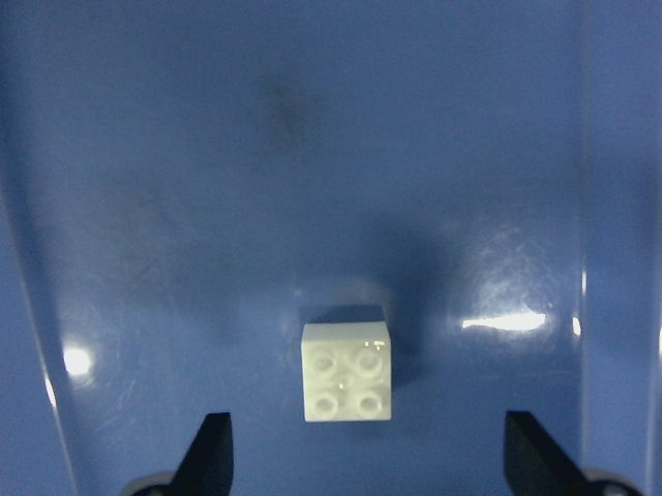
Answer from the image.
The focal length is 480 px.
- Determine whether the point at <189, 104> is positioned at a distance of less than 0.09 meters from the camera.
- no
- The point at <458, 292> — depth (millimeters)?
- 187 millimeters from the camera.
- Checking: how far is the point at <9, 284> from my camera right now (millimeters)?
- Approximately 186 millimeters.
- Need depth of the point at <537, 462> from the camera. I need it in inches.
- Around 4.8 inches.
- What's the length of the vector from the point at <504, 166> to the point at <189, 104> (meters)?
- 0.117 meters
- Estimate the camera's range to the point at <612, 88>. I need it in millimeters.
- Roughly 161 millimeters.
